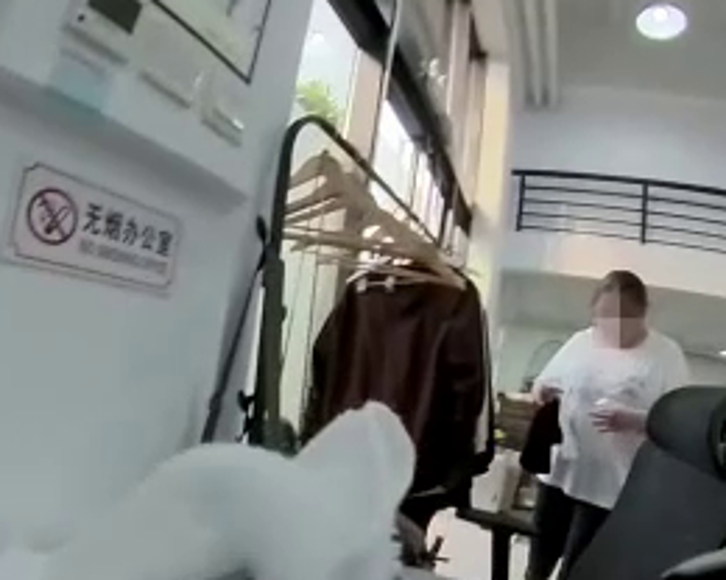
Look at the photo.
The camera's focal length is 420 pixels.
Q1. In terms of distance to the camera, which is greater: the surface at (420, 151) or the surface at (135, 472)?
A1. the surface at (420, 151)

Q2. In terms of distance to the camera, which is greater: the surface at (439, 115) or the surface at (456, 207)?
A2. the surface at (456, 207)

Q3. In terms of distance to the camera, which is greater: the surface at (439, 73) or the surface at (356, 193)?
A3. the surface at (439, 73)

Q4. Tell me the distance from the viewpoint to the surface at (65, 85). In m, please.
A4. 0.38 m

